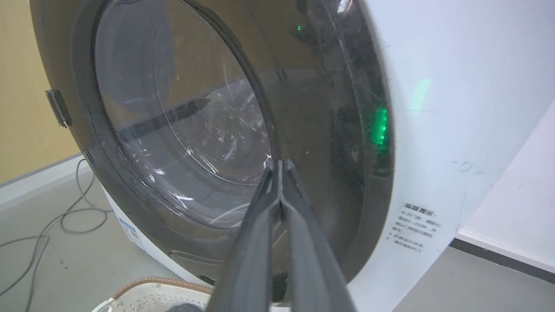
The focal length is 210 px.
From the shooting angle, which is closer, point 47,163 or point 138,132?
point 138,132

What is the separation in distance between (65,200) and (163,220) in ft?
2.396

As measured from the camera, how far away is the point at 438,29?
0.113m

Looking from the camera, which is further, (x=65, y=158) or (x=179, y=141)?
(x=65, y=158)

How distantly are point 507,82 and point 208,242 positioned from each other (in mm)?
355

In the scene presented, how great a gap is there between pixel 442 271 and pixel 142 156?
876mm

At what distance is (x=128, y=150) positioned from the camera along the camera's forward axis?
0.356 m

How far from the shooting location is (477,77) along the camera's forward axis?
0.114 meters

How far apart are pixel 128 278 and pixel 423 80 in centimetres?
75.9

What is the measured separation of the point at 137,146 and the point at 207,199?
0.153 m

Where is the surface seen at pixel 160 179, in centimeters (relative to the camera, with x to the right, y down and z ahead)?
(-20.7, 4.4, 37.5)

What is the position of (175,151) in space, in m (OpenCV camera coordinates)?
(-0.172, -0.006, 0.360)

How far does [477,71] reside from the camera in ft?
0.371

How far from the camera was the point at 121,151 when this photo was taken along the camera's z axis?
35.2cm

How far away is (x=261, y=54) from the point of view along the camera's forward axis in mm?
134

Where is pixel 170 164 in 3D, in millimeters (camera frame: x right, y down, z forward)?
(-185, 16, 368)

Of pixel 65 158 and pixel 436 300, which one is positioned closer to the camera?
pixel 436 300

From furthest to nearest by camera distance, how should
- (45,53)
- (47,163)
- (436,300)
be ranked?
(47,163), (436,300), (45,53)

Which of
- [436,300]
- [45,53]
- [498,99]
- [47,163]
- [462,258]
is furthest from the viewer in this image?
[47,163]

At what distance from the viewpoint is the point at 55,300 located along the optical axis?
0.491 m

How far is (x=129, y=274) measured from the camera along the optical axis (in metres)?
0.567

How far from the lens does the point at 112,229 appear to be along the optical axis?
68.3 centimetres

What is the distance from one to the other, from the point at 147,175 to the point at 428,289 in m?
0.784
